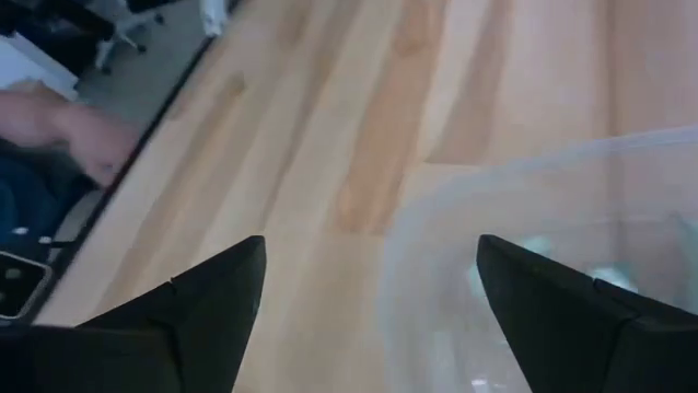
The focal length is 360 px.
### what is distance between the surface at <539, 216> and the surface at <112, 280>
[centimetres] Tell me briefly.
It's about 29.1 centimeters.

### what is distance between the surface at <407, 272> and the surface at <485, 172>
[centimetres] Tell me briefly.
It's about 6.7 centimeters.

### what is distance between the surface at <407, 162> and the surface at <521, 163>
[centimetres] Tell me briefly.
It's about 6.1 centimeters.

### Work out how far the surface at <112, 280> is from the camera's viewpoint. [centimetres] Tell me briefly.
Somewhere near 26.6 centimeters.

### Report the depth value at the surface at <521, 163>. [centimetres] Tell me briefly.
Estimated at 18.2 centimeters.

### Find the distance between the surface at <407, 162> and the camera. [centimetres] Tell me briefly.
I'd say 21.2 centimeters.

